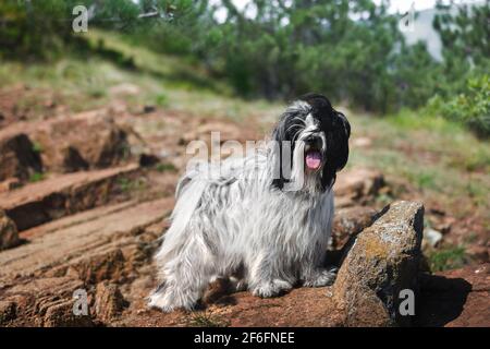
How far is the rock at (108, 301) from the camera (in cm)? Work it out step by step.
Edges: (105, 281), (105, 322)
Real size ~ 36.6 cm
Apparent size = 322 - 281 = 41 px
Focal length ~ 640 px
Depth = focal length * real size / apparent size = 640 * 36.6 / 41 = 571.3 cm
